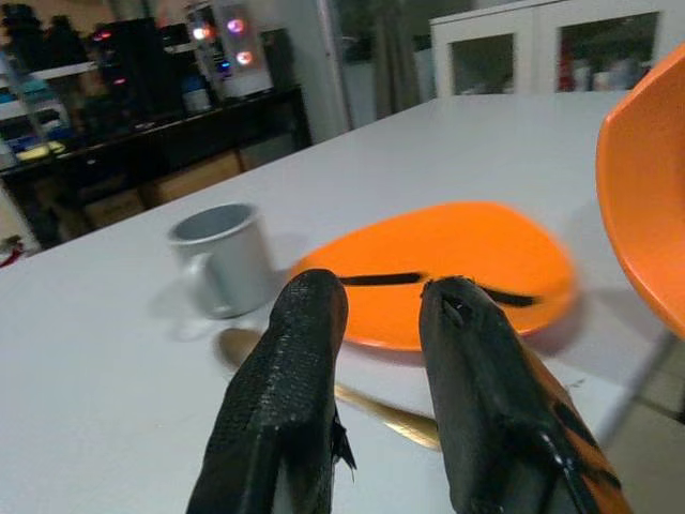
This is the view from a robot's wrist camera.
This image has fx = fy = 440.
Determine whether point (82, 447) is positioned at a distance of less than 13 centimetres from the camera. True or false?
false
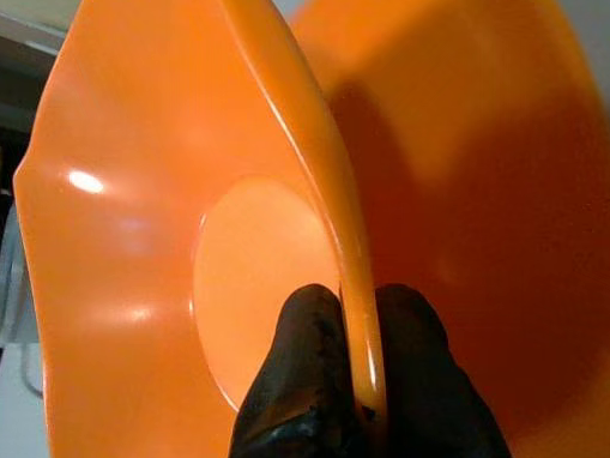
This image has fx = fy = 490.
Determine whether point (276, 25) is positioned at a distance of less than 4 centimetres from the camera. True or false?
false
